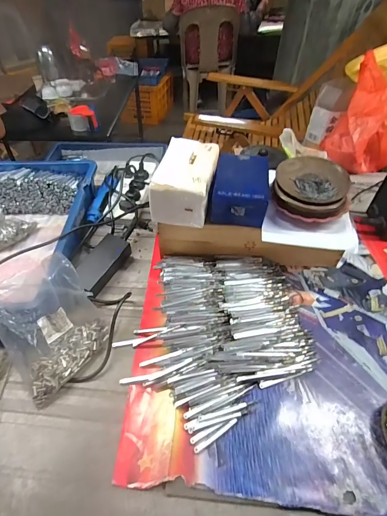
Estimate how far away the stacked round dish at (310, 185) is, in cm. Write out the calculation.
Edges: (271, 189), (350, 189)
Physical span ≈ 13.8 cm
Span in pixels = 350 - 271 = 79 px
Focal length ≈ 310 px
Depth = focal length * physical span / span in pixels = 310 * 13.8 / 79 = 54.2 cm
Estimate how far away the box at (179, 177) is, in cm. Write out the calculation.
Edges: (190, 139), (172, 225)
Physical span ≈ 16.0 cm
Span in pixels = sqrt((190 - 172)^2 + (225 - 139)^2) = 88 px
Depth = focal length * physical span / span in pixels = 310 * 16.0 / 88 = 56.4 cm
